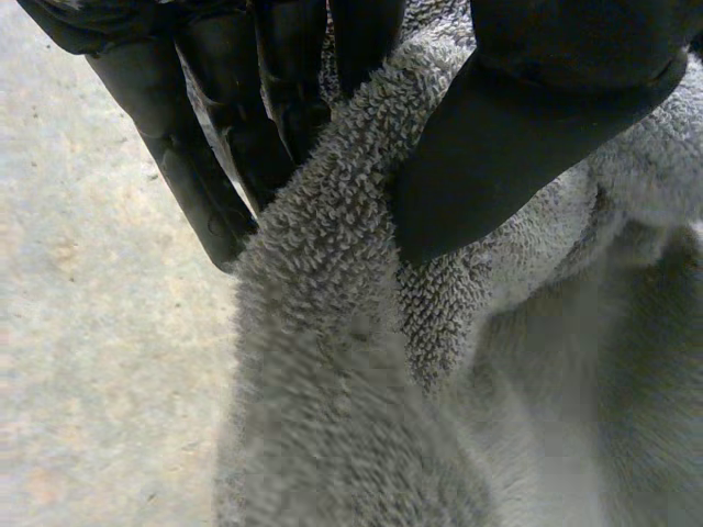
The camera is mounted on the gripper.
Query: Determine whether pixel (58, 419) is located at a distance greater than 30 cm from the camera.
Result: yes
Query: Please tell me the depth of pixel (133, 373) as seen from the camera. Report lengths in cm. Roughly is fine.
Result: 52 cm
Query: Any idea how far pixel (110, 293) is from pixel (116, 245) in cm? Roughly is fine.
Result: 6 cm
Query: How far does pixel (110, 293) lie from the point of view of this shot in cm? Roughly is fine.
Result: 52 cm
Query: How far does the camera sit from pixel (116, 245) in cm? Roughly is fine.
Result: 53 cm
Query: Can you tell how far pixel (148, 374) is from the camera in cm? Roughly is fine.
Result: 53 cm
